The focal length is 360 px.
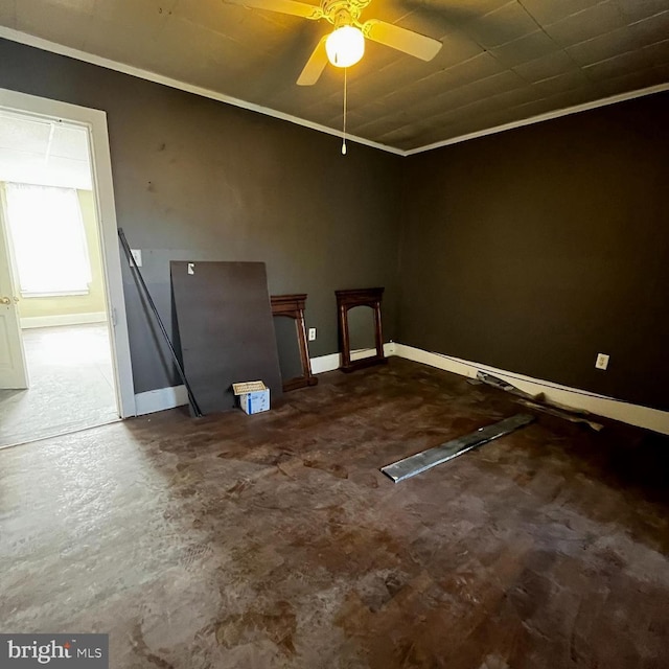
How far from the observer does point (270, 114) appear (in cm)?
318

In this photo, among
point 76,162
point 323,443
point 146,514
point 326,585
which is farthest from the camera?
point 76,162

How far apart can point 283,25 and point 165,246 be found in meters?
1.70

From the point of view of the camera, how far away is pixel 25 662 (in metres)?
1.16

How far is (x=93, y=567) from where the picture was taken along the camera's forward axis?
1.51m

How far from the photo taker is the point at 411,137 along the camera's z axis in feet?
12.4

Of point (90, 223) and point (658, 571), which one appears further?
point (90, 223)

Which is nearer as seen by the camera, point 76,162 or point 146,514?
point 146,514

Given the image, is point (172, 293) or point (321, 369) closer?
point (172, 293)

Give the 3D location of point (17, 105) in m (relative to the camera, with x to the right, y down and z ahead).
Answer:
(-1.90, -1.37, 2.17)

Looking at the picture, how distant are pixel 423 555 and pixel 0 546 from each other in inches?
73.6

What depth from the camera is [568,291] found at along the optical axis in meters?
3.16

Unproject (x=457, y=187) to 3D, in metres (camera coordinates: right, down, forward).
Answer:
(1.30, -1.56, 3.86)

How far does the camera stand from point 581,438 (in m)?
2.72

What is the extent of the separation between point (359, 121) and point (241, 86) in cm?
114

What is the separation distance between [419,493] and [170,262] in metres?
2.46

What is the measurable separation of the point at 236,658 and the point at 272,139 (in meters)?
3.50

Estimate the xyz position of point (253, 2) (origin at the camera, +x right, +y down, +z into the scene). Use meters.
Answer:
(-0.32, -1.30, 1.42)

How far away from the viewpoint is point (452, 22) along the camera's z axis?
1.90 m

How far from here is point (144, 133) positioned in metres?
2.63

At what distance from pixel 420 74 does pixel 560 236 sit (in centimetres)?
180

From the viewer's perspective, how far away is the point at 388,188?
14.1 feet

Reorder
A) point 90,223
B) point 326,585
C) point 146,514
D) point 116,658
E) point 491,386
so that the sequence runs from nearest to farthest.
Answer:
1. point 116,658
2. point 326,585
3. point 146,514
4. point 491,386
5. point 90,223
